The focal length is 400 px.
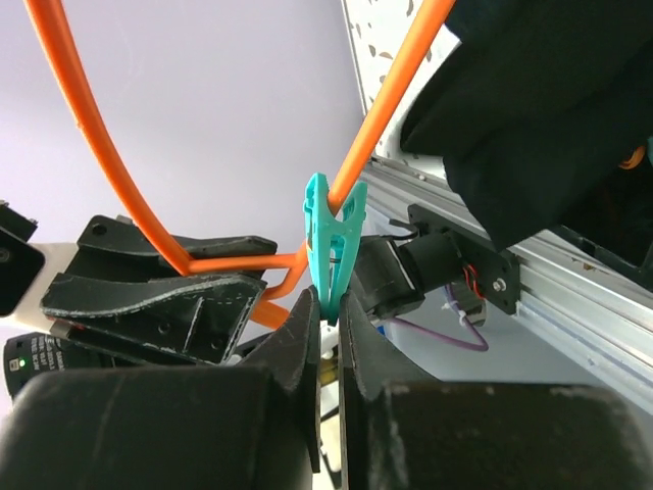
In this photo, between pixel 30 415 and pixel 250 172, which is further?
pixel 250 172

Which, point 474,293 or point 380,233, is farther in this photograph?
point 380,233

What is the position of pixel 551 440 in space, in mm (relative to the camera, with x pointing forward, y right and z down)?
(31, 17, 15)

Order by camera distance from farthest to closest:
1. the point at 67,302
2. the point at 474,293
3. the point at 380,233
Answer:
1. the point at 380,233
2. the point at 474,293
3. the point at 67,302

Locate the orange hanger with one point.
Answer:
(393, 96)

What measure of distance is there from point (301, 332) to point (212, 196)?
58.2 cm

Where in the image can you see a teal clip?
[331, 230]

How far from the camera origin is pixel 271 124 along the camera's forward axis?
0.633 m

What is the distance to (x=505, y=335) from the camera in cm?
44.4

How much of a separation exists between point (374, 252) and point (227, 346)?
0.756ft

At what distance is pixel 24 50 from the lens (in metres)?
0.499

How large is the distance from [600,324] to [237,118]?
1.758 ft

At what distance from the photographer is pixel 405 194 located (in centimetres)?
55.9

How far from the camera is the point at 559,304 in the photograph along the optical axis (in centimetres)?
34.7

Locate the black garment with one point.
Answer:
(542, 113)

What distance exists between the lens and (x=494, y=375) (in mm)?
507

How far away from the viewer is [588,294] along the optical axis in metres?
0.315

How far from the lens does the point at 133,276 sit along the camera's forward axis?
227 mm

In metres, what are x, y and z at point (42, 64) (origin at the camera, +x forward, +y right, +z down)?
(0.509, -0.375, -0.239)

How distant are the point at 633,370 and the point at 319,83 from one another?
548 millimetres
